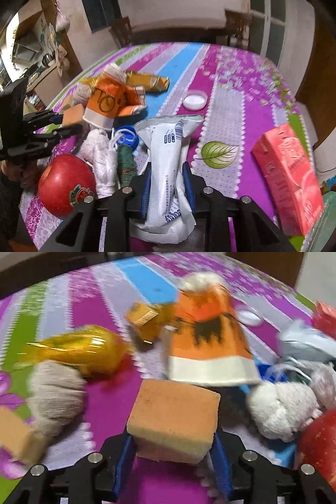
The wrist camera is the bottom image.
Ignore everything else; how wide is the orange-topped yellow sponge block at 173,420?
Close to 4.4 cm.

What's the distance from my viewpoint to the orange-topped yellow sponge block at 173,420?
It's roughly 9.6 cm from the lens.

